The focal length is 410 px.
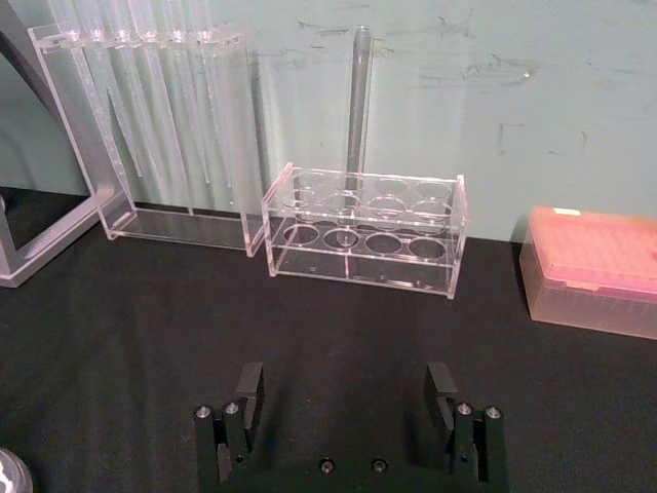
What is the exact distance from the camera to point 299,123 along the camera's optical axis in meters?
0.365

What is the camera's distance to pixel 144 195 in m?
0.450

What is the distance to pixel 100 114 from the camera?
34.6 cm

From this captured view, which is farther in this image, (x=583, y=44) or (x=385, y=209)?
(x=385, y=209)

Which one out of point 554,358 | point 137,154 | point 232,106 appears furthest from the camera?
point 137,154

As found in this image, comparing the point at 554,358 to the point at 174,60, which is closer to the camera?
the point at 554,358

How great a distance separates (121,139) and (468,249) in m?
0.345

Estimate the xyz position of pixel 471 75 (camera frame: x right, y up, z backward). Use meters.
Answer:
(0.112, 0.132, -0.309)

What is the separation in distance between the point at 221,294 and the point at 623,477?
0.926ft

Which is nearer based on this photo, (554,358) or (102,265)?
(554,358)

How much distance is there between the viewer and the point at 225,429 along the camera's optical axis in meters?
0.135

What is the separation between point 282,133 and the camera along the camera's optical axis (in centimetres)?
37.4

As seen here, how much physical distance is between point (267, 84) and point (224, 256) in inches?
6.18

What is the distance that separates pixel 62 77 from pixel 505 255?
1.319 feet

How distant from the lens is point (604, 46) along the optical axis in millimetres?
279

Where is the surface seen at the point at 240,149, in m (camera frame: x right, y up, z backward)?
(-0.077, 0.087, -0.363)

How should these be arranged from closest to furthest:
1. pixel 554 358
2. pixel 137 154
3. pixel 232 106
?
pixel 554 358, pixel 232 106, pixel 137 154

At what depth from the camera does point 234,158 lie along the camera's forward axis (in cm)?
35.5

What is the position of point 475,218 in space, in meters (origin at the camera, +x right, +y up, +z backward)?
(0.140, 0.027, -0.379)

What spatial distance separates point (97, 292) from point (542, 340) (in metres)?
0.349

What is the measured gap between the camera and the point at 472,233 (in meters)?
0.388

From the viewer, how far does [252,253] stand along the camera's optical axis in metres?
0.367

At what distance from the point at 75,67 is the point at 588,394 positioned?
44.4 centimetres
